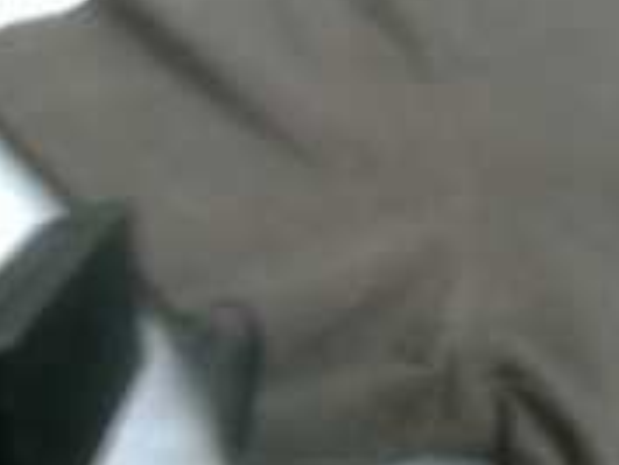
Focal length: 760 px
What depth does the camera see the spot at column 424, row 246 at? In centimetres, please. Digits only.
15
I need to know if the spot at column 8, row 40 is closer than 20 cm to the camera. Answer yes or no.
yes
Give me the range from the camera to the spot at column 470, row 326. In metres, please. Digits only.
0.15
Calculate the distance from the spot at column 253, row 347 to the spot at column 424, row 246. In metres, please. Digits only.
0.04
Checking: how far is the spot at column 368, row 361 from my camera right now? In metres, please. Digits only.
0.14
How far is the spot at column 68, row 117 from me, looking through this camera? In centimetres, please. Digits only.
16
